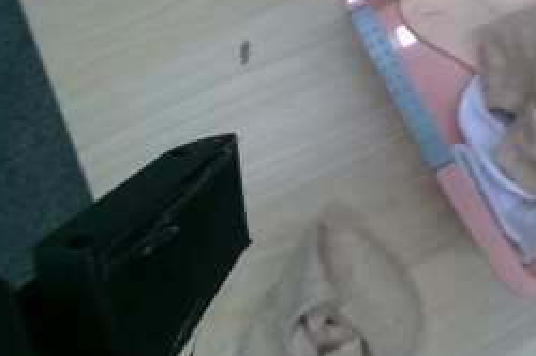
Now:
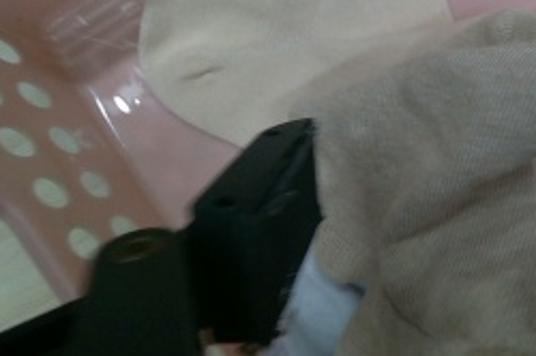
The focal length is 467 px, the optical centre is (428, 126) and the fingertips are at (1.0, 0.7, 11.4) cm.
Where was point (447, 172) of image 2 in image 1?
out of view
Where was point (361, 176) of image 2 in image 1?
[524, 53]
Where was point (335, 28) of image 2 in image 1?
[500, 0]
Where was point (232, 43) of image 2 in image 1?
[449, 1]
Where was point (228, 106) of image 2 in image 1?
[442, 31]
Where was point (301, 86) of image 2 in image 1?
[480, 26]
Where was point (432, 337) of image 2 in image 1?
out of view
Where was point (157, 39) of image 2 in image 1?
out of view
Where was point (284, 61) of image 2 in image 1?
[472, 13]
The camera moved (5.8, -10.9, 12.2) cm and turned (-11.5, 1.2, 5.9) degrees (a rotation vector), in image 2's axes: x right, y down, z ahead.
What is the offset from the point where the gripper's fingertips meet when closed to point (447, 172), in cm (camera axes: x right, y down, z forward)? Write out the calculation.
Match in image 1: out of view, so can't triangulate
Depth by eye ≈ 10.3 cm
Right of the camera = (x - centre x) * depth / focal length = (447 - 428) * 10.3 / 467 = 0.4 cm
Down from the camera = (y - centre y) * depth / focal length = (172 - 126) * 10.3 / 467 = 1.0 cm
Offset = (right, down, depth) - fingertips = (0.4, 1.0, 10.3) - (1.0, 0.7, 11.4) = (-0.6, 0.3, -1.1) cm
Between the fingers? yes
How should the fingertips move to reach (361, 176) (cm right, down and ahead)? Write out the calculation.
Match in image 1: (524, 53)
Lens distortion: small
With the camera's turn undone = (524, 53) rotated by (11.5, -1.2, -5.9) degrees = (505, -57)
Shift in y = -57 - 176 = -233 px
Pixels from centre = -57 - 126 = -183 px
Depth = (focal length * move down - pixels from centre * move ahead) / shift = (467 * (-10.9) - (-183) * 12.2) / (-233) = (-5090.3 - (-2232.6)) / (-233) = -2857.7 / (-233) = 12.3 cm
Right of the camera = (x - centre x) * depth / focal length = (361 - 428) * 12.3 / 467 = -1.8 cm
Down from the camera = (y - centre y) * depth / focal length = (176 - 126) * 12.3 / 467 = 1.3 cm
Offset = (right, down, depth) - fingertips = (-1.8, 1.3, 12.3) - (1.0, 0.7, 11.4) = (-2.8, 0.6, 0.9) cm
Between the fingers? maybe
